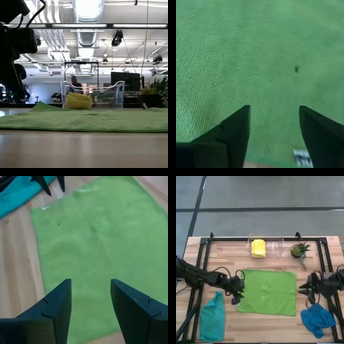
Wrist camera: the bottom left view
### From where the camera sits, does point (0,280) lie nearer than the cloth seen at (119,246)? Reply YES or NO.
NO

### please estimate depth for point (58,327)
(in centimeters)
6.2 cm

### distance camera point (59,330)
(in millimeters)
65 mm

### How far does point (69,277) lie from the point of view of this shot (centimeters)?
32.5 cm

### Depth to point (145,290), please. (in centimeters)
26.5 cm

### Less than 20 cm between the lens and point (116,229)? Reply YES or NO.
NO

